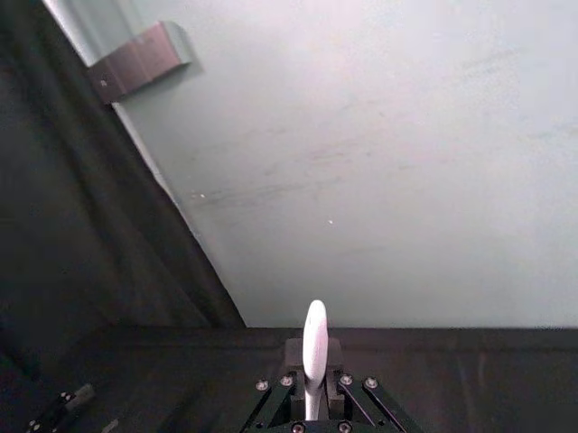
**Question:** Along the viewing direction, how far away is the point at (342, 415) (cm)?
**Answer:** The camera is 13.2 cm from the point at (342, 415).

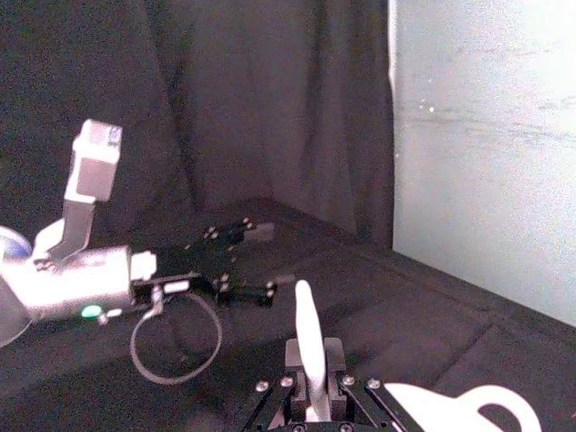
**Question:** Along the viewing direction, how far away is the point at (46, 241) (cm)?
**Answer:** The camera is 28.4 cm from the point at (46, 241).

